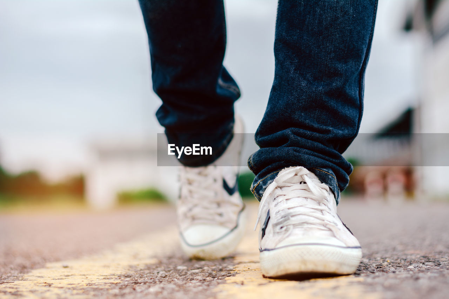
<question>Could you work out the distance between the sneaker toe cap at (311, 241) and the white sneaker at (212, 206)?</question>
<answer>Somewhere around 290 mm.</answer>
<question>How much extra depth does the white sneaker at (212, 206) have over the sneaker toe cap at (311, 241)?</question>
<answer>By about 270 mm.</answer>
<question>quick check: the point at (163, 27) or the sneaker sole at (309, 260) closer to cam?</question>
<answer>The sneaker sole at (309, 260).</answer>
